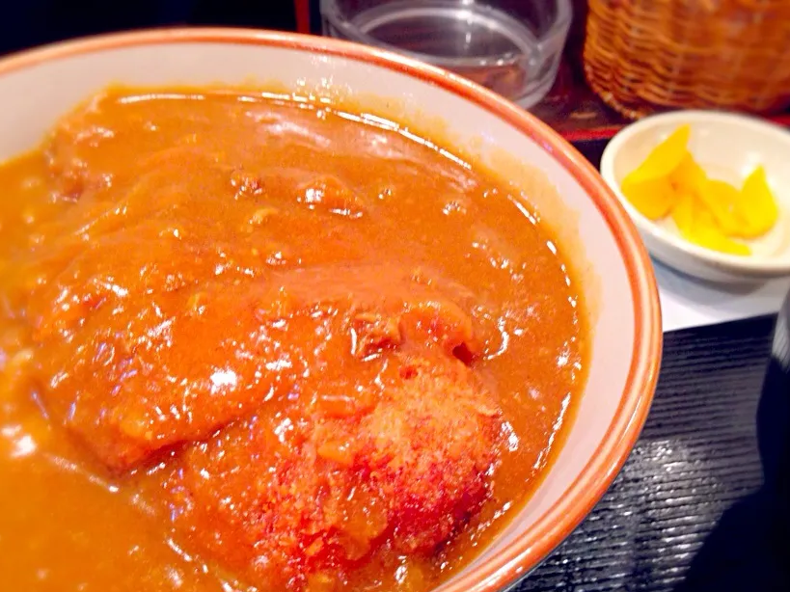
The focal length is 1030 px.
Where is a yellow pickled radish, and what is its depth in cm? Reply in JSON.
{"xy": [755, 206], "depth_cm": 34.5}
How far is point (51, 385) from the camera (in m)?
0.246
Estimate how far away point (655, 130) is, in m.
0.357
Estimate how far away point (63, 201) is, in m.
0.290
